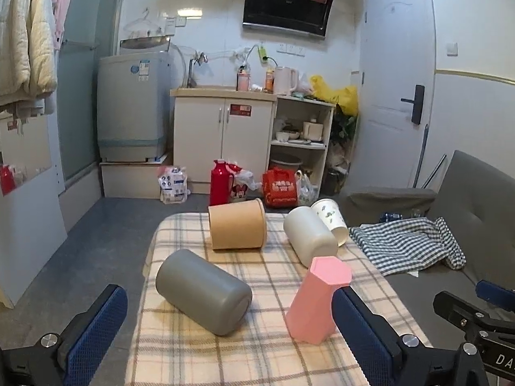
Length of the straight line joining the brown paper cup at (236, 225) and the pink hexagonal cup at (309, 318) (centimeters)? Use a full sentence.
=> The distance from the brown paper cup at (236, 225) to the pink hexagonal cup at (309, 318) is 19.2 centimeters.
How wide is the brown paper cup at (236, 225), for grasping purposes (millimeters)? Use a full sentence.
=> The brown paper cup at (236, 225) has a width of 88 millimeters.
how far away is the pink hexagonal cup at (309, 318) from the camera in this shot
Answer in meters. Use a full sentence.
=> From the viewpoint of this photo, the pink hexagonal cup at (309, 318) is 0.257 meters away.
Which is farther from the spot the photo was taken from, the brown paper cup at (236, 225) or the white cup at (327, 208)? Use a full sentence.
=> Looking at the brown paper cup at (236, 225) and the white cup at (327, 208), the one further back is the white cup.
